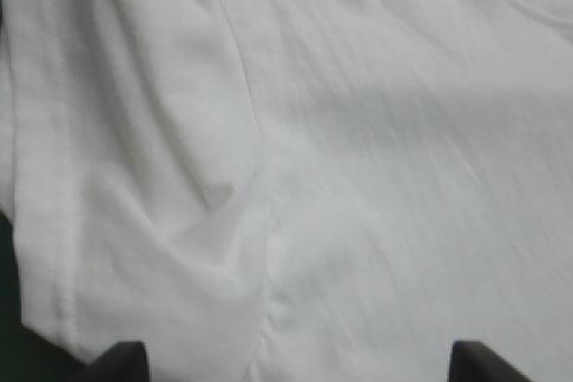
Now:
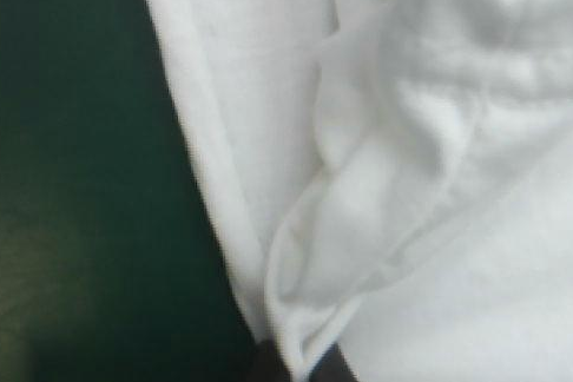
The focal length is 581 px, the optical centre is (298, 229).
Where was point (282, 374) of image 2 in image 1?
on the gripper
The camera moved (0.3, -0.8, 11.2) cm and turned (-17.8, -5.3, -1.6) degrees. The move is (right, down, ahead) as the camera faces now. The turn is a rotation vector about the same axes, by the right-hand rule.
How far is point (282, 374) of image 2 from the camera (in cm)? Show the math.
Same point in image 1: it moves with the camera, so can't triangulate
Depth ≈ 10.0 cm
